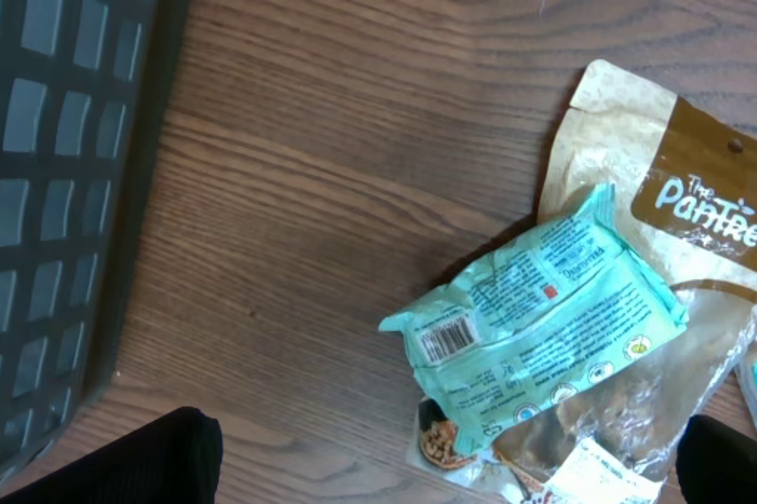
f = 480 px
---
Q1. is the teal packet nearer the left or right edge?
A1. right

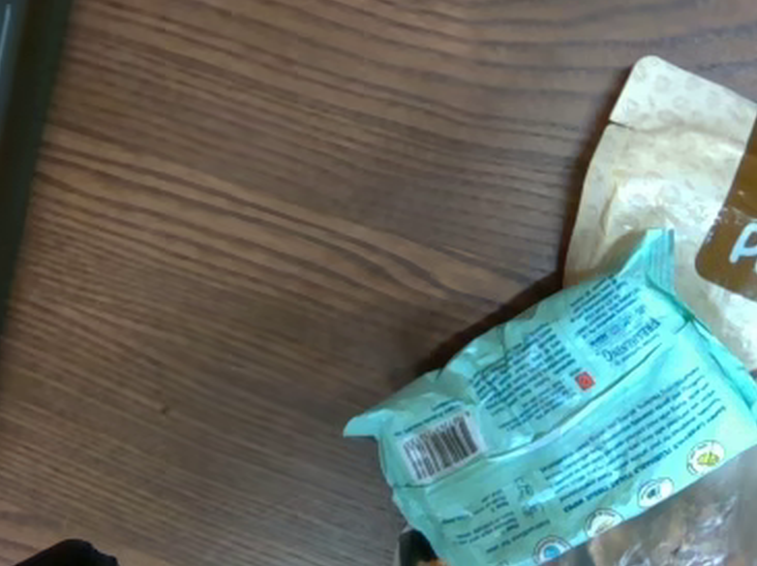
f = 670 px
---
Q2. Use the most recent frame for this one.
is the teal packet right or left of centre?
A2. right

